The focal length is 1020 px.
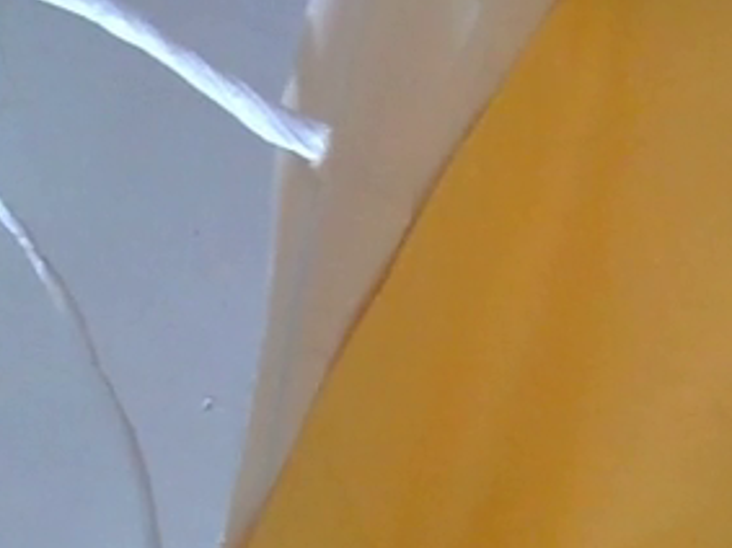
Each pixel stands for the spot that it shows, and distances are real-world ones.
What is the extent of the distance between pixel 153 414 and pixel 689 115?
28.3 centimetres

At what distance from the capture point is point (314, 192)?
130 mm

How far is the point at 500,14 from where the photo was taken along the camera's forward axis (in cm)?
18.6

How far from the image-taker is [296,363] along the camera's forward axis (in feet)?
0.45

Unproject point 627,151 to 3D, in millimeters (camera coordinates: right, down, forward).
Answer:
(50, -24, 206)

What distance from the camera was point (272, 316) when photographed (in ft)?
0.43

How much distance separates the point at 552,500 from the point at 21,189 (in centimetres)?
33.7

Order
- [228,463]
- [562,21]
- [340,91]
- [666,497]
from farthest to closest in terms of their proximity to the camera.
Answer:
1. [228,463]
2. [562,21]
3. [666,497]
4. [340,91]

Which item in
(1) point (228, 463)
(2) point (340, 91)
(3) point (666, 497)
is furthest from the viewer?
(1) point (228, 463)

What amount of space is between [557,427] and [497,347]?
0.02 metres

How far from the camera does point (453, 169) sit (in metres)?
0.18

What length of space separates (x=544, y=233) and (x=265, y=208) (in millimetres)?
228

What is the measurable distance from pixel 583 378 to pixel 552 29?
0.232 feet

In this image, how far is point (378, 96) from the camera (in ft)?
0.48

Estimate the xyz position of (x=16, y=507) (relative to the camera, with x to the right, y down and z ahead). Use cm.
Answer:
(-15.9, 10.6, 44.3)

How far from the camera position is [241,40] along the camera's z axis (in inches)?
16.84

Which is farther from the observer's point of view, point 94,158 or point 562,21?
point 94,158

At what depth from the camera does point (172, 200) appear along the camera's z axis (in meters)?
0.43

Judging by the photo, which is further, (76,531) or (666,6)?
(76,531)

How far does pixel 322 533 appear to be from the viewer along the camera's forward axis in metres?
0.15

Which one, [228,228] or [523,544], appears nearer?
[523,544]

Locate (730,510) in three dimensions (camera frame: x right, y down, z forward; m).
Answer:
(0.068, 0.044, 0.193)

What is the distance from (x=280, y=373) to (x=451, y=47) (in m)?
0.07
